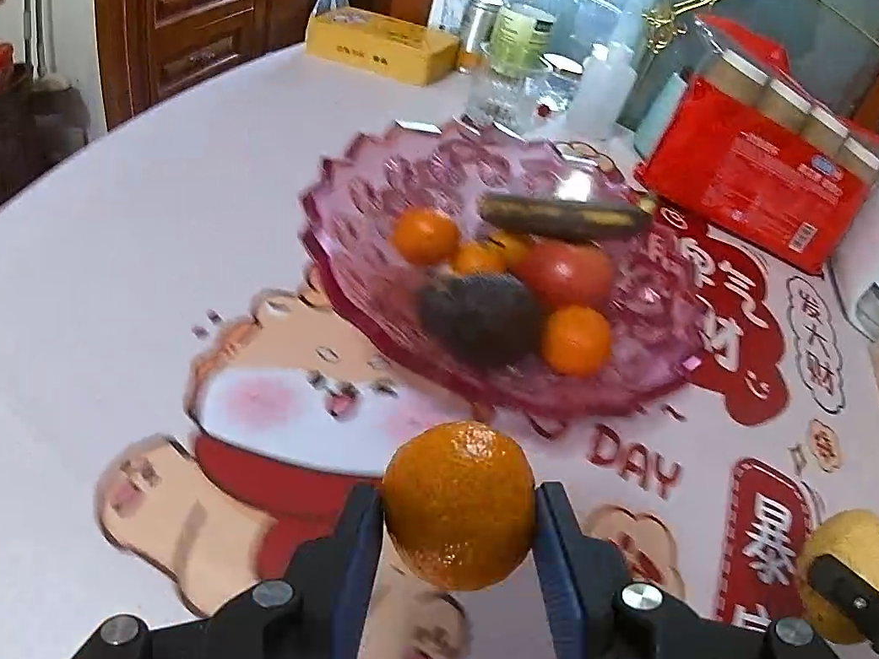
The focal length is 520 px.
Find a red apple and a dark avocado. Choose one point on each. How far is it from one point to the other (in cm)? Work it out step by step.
Red apple: pixel (561, 272), depth ~ 32.7 cm
Dark avocado: pixel (486, 318), depth ~ 27.4 cm
Gap in the image plane ~ 6.4 cm
Depth gap = 32.7 - 27.4 = 5.3 cm
Straight-line distance = sqrt(gap in the image plane**2 + depth gap**2) = sqrt(6.4**2 + 5.3**2) = 8.3 cm
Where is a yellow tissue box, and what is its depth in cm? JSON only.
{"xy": [402, 51], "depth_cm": 54.6}
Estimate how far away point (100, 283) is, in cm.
30.2
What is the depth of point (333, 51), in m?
0.56
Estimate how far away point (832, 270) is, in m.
0.60
